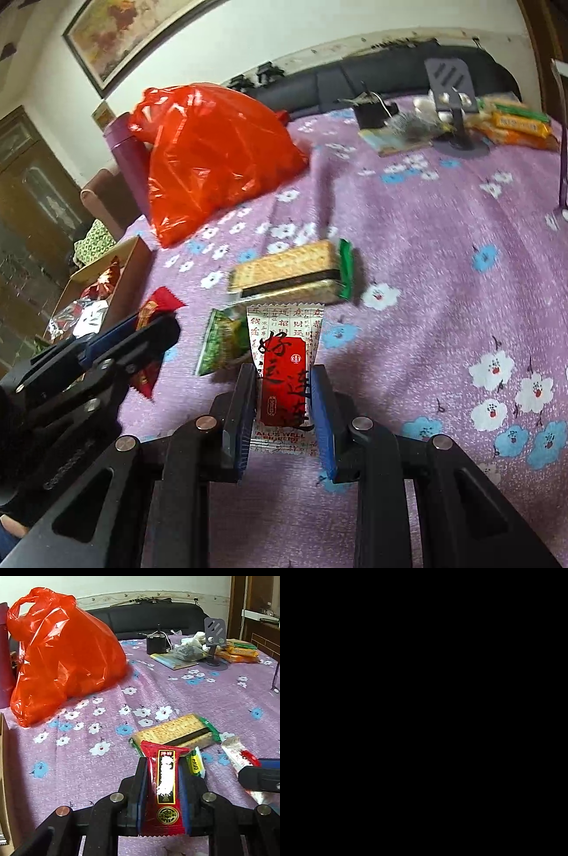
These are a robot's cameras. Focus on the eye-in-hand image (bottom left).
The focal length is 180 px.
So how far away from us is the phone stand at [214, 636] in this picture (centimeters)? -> About 38.6 cm.
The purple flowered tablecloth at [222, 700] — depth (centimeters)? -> About 29.2 cm.
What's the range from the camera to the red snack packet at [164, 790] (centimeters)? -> About 10.0 cm.
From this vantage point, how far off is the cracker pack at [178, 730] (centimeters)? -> About 21.5 cm.
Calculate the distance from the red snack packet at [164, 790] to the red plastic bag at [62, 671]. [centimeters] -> About 25.9 cm.
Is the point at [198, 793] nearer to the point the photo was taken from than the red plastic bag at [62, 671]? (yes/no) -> Yes.
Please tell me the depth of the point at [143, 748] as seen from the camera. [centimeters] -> About 12.3 cm.
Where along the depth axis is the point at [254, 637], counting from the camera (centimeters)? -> About 106.8 cm.
